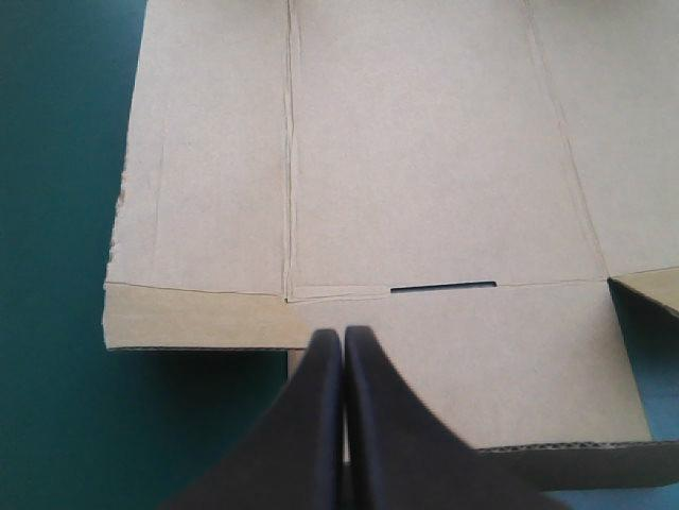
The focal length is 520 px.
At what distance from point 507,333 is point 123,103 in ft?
0.972

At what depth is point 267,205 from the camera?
0.331 m

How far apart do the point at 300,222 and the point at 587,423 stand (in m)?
0.188

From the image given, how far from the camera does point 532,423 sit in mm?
266

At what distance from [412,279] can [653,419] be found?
13.6cm

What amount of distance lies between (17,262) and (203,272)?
118mm

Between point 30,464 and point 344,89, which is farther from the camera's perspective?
point 344,89

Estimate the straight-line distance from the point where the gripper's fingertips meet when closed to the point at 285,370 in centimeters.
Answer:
17.6

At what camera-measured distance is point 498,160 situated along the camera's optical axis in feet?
1.078

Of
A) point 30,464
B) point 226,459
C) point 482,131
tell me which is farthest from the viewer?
point 482,131

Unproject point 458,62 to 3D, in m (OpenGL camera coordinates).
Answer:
(0.085, 0.115, -0.362)

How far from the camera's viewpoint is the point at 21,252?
0.330 metres

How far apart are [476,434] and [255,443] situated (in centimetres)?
22.2

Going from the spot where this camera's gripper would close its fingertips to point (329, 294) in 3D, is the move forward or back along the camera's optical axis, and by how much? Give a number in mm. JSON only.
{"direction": "forward", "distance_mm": 182}

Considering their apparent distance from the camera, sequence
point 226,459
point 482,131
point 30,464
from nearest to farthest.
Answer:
point 226,459 < point 30,464 < point 482,131

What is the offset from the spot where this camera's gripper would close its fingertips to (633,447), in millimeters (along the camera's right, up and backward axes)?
(101, -44, -62)

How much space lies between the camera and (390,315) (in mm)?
294

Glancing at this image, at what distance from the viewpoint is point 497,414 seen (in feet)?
0.881

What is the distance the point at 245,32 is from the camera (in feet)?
1.285

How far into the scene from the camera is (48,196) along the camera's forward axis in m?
0.346

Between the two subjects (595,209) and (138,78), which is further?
(138,78)

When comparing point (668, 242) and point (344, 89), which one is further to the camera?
point (344, 89)

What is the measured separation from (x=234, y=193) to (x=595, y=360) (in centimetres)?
22.7

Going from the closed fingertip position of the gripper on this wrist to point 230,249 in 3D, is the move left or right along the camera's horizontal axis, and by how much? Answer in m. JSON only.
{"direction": "left", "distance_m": 0.065}

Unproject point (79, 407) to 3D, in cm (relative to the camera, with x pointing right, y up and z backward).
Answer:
(-13.9, -9.7, -28.9)

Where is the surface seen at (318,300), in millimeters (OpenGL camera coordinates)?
(-9, -41, -302)

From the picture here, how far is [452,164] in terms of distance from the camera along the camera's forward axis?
0.331 meters
